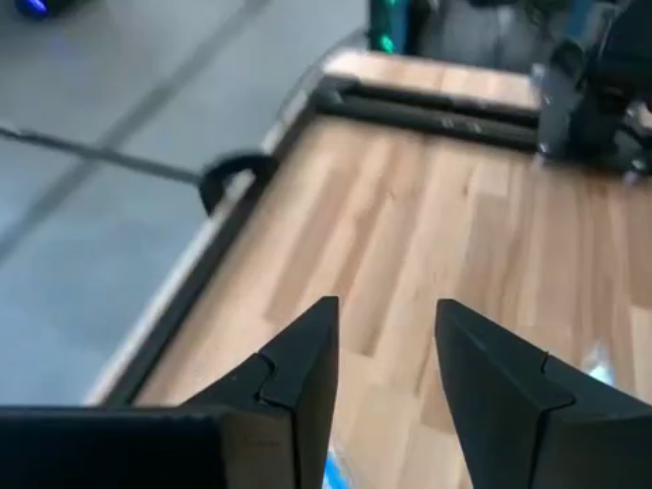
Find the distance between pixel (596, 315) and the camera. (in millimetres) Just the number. 410
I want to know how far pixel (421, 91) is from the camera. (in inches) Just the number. 25.0
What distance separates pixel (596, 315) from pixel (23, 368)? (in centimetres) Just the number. 161.3
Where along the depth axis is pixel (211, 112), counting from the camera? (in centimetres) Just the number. 229.8
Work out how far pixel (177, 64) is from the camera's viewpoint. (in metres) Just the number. 2.632
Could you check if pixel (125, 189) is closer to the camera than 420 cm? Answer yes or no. yes
